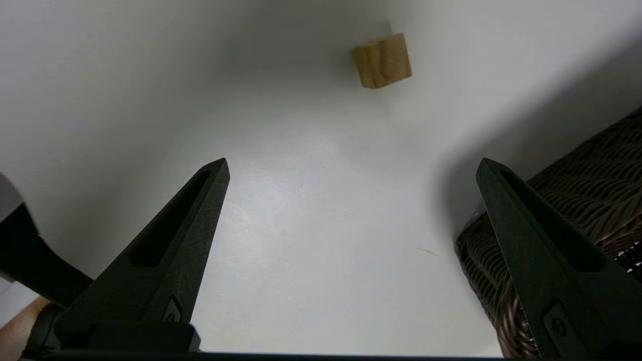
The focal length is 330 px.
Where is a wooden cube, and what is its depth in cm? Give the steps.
Location: (382, 59)
Opposite edges: (358, 70), (407, 54)
Span in pixels = √((407 - 358)² + (70 - 54)²) = 52 px
Physical span ≈ 3.1 cm
Distance = focal length · physical span / span in pixels = 330 · 3.1 / 52 = 19.7 cm
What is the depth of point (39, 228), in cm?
19.9
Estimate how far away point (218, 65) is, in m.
0.195
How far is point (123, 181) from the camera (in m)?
0.203
